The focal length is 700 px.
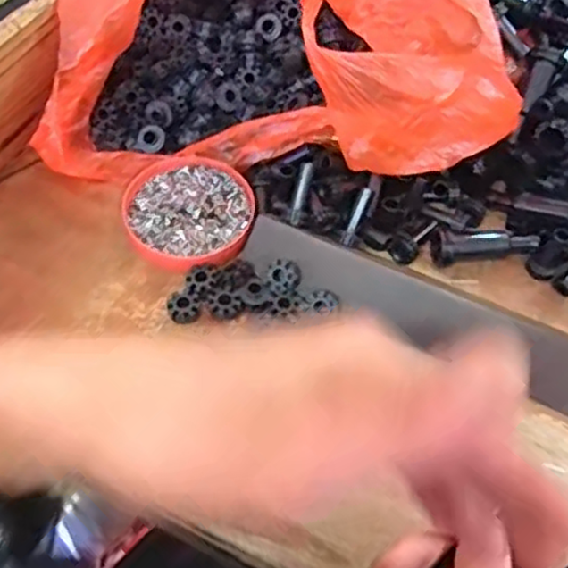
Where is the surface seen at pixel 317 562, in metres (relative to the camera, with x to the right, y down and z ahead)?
(0.016, 0.132, 0.344)

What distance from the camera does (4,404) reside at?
0.19m

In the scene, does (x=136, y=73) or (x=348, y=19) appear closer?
(x=348, y=19)

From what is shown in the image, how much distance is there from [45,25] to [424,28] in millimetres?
238

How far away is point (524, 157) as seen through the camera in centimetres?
44.7

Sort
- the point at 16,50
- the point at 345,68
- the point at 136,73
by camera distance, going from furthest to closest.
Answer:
the point at 136,73 → the point at 16,50 → the point at 345,68

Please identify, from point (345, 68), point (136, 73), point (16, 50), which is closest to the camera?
point (345, 68)

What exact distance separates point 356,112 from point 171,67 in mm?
152

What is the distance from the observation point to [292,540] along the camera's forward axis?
13.66 inches

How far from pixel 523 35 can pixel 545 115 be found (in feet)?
0.26

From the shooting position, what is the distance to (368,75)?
0.38m

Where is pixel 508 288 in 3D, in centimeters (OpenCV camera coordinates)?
(14.1, 0.2, 44.0)

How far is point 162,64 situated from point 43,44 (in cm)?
7.8

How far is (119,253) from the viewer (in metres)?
0.43

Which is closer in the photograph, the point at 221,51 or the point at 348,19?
the point at 348,19

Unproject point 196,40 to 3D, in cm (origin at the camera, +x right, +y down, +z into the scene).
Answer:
(-6.2, -17.3, 48.4)

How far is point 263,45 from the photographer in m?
0.47

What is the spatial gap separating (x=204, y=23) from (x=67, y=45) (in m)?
0.10

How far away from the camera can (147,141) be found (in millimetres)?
455

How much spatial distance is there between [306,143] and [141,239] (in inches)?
4.80

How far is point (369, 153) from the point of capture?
411 millimetres

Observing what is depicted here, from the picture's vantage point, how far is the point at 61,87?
0.43 m

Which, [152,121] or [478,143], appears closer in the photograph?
[478,143]
